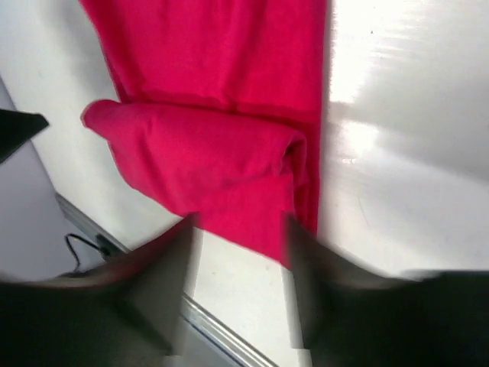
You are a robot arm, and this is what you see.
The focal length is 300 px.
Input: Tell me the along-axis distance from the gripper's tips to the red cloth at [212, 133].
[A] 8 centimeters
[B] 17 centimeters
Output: A
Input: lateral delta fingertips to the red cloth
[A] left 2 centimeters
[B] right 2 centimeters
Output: A
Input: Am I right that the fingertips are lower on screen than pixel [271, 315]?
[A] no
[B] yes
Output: A
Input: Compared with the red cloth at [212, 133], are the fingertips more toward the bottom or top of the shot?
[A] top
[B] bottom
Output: B
